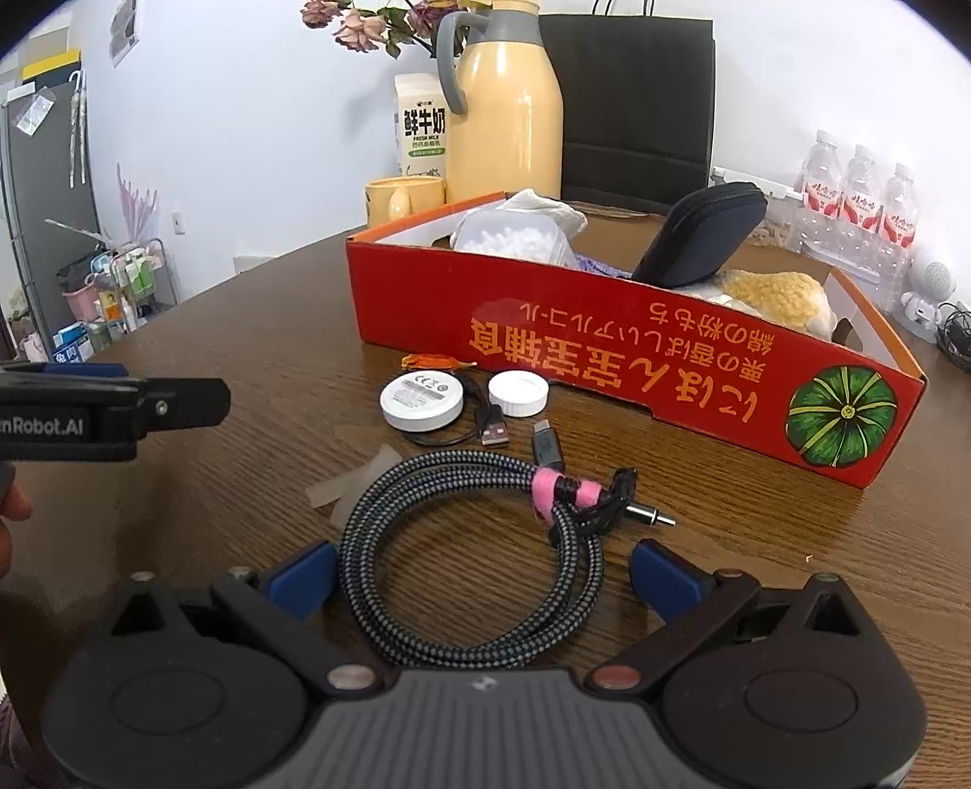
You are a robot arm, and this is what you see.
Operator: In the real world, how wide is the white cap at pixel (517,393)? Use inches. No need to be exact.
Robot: 1 inch
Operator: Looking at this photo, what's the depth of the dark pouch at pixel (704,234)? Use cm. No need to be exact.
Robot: 20 centimeters
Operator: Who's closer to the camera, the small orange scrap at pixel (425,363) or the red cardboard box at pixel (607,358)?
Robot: the red cardboard box
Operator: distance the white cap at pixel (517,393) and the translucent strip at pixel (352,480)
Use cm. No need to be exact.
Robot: 9 centimeters
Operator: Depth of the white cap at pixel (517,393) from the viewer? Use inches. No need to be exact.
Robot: 9 inches
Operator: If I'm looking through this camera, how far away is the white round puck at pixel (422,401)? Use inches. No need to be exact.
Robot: 8 inches
